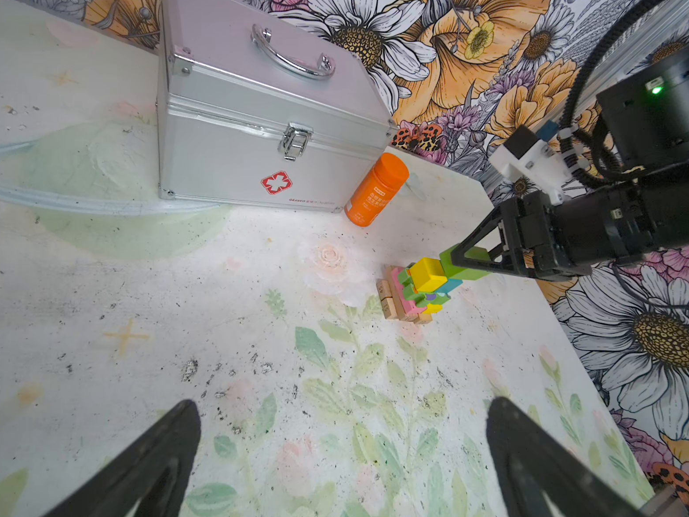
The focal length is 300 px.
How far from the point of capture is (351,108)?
0.334 m

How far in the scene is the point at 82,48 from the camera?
39.6cm

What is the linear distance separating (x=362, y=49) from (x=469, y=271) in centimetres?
44.6

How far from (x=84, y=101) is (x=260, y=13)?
23.7cm

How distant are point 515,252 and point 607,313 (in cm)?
59.4

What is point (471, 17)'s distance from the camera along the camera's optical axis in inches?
21.29

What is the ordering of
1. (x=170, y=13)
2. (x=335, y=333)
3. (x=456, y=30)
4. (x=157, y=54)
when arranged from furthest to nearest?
(x=456, y=30) > (x=157, y=54) > (x=335, y=333) > (x=170, y=13)

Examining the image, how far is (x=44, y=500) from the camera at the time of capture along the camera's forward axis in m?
0.197

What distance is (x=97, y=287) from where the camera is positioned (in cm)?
26.8

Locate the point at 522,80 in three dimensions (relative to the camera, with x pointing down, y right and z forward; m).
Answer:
(-0.384, 0.411, 0.670)

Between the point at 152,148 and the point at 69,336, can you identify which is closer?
the point at 69,336

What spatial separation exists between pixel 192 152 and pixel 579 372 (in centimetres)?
76.1

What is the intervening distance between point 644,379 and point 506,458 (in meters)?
0.773

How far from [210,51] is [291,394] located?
308 mm

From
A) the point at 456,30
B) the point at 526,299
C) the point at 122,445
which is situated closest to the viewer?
the point at 122,445

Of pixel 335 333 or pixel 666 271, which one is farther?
pixel 666 271

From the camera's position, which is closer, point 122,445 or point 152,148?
point 122,445

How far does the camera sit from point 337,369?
13.51 inches

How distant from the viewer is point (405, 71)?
1.972 feet

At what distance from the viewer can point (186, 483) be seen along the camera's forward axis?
91 millimetres

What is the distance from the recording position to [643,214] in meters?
0.221

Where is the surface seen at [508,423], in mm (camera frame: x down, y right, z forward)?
(44, 47, 86)

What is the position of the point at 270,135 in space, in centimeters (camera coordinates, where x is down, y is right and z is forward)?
(-12.4, -8.0, 31.6)
